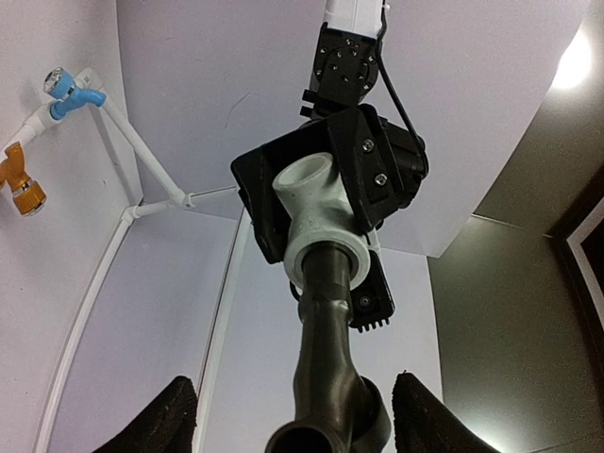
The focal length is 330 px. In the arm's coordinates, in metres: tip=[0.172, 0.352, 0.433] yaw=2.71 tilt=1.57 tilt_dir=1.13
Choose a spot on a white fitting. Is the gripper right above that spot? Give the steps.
White fitting: at (309, 188)
Spot straight below the gripper: (302, 389)
Error right in the image: about 0.038 m
Error up in the image: about -0.080 m (measured parallel to the ground, though from here the point appears above the landing spot)
Image right, in the arm's axes = (cos(yaw), sin(yaw)) = (cos(2.71), sin(2.71)) = (-0.908, 0.418)
Image up, in the arm's axes = (-sin(yaw), cos(yaw)) = (-0.418, -0.908)
Move = error right * image right + error up * image up = 0.038 * (-0.908, 0.418) + (-0.080) * (-0.418, -0.908) = (-0.001, 0.089) m
Goal = tip + move = (0.172, 0.352) + (-0.001, 0.089) = (0.171, 0.441) m
Distance to move = sqrt((-0.001)^2 + 0.089^2) = 0.089 m
Lined up (within 0.02 m)? 0.089 >= 0.02, so no
